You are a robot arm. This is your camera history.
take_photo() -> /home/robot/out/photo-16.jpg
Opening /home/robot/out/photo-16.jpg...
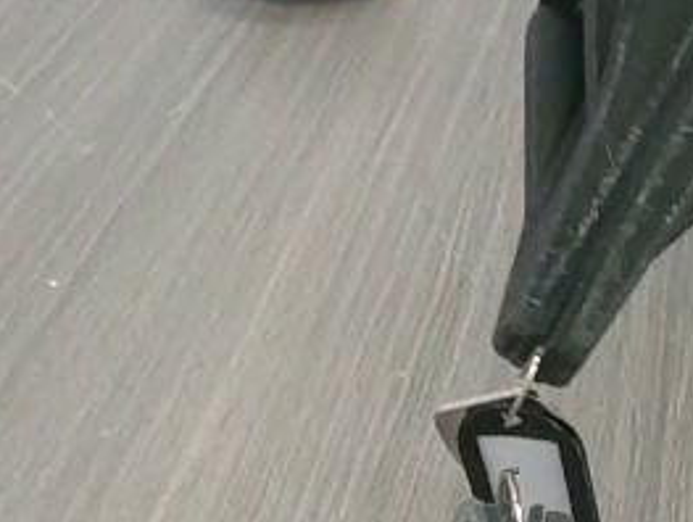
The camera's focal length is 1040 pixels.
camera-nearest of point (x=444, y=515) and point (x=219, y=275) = point (x=444, y=515)
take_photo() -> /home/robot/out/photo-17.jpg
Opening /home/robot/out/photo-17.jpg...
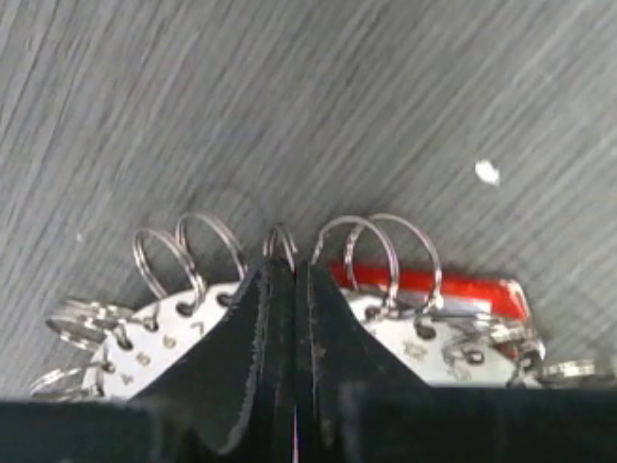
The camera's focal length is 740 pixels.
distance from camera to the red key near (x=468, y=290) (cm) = 15.7
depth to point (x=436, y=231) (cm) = 15.3
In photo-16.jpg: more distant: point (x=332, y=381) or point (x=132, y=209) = point (x=132, y=209)
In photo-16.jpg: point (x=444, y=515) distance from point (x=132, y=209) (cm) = 22.1
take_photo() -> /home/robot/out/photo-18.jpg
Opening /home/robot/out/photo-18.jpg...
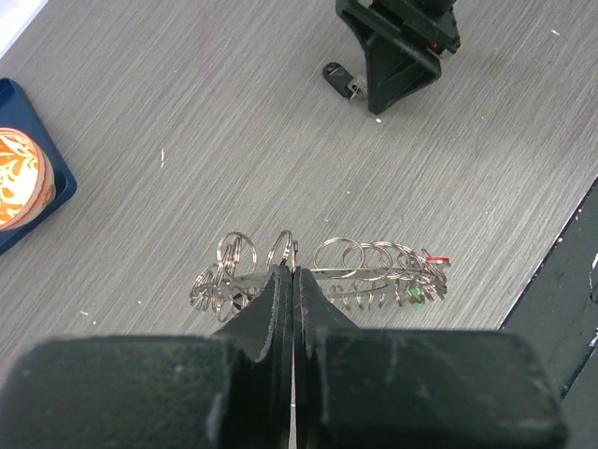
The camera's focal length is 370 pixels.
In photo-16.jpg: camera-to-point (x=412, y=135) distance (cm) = 52.6
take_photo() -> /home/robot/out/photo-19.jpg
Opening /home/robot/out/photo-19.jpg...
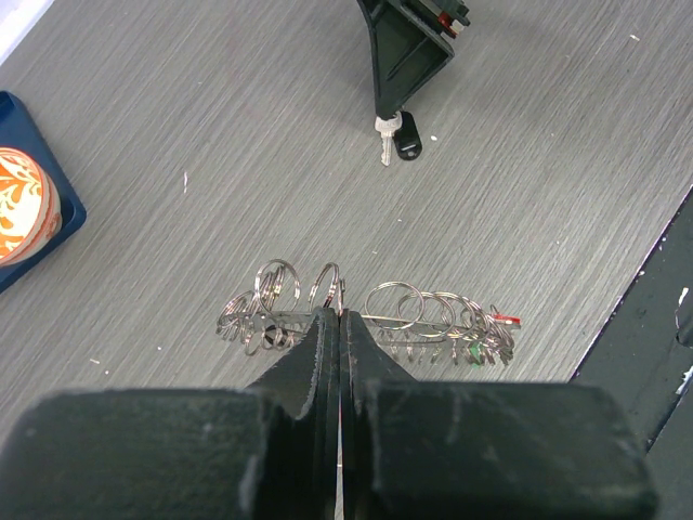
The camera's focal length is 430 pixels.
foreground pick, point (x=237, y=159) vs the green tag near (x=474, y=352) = green tag near (x=474, y=352)
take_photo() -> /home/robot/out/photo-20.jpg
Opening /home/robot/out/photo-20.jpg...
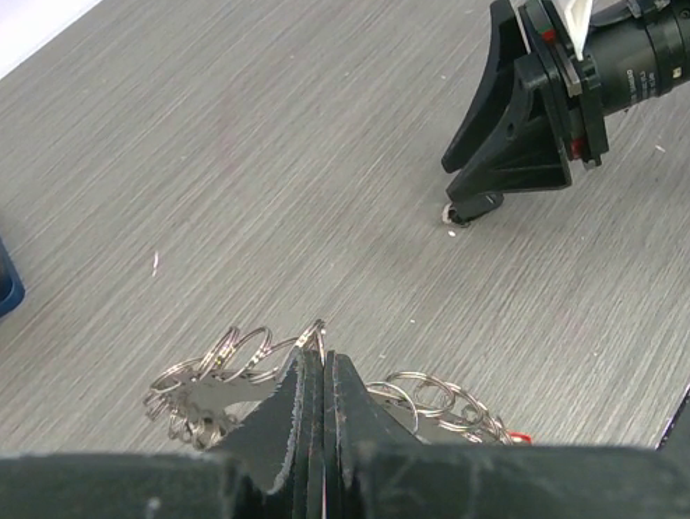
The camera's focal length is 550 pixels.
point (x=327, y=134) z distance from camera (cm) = 49.2
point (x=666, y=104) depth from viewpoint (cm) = 47.1
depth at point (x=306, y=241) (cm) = 43.7
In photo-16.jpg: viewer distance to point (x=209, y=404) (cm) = 40.2
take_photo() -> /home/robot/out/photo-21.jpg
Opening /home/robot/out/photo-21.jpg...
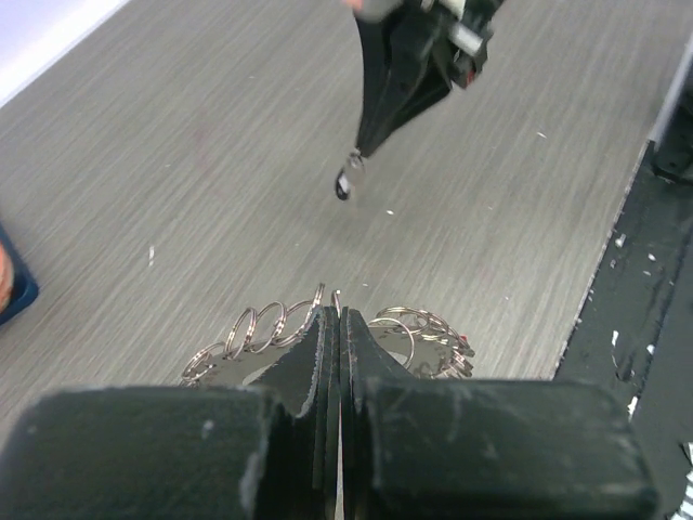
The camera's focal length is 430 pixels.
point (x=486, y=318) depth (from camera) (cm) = 36.2
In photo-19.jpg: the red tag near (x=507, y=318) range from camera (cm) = 31.4
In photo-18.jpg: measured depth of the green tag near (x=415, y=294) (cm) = 31.6
